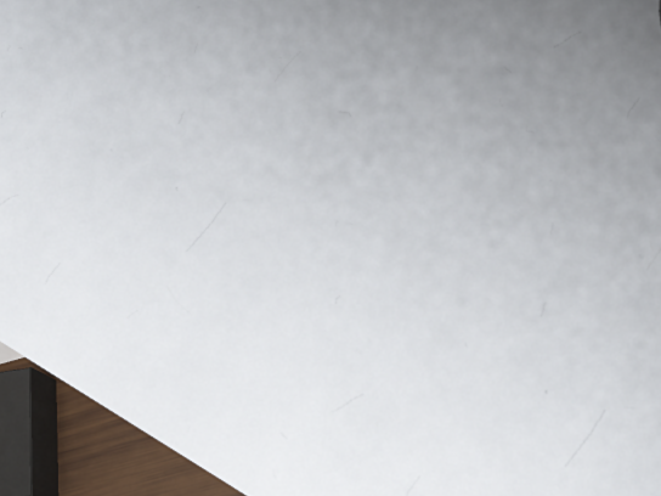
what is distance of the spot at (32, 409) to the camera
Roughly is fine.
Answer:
0.61 m.
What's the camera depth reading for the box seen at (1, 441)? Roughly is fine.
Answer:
0.61 m.
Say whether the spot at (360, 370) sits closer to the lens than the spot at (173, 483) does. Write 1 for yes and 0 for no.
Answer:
1
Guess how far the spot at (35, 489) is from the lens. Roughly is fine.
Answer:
0.60 m.
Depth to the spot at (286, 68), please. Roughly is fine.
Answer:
0.31 m.
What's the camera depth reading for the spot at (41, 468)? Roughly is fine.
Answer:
0.61 m.
